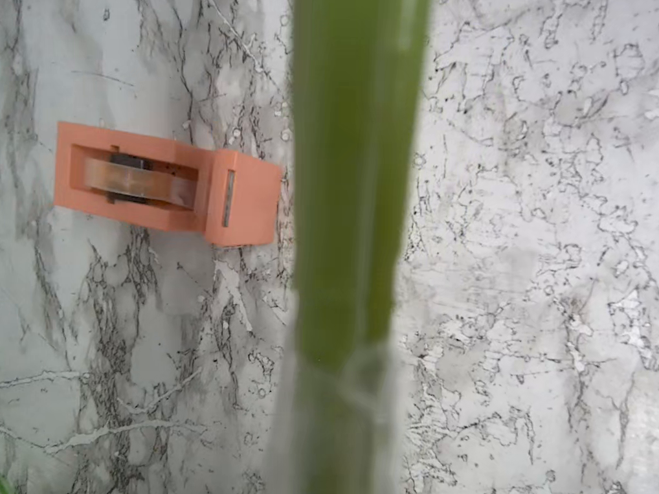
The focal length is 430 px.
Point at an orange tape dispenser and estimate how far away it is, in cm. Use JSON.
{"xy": [136, 179], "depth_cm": 21.9}
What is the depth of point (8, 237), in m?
0.325
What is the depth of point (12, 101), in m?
0.309
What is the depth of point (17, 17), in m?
0.299
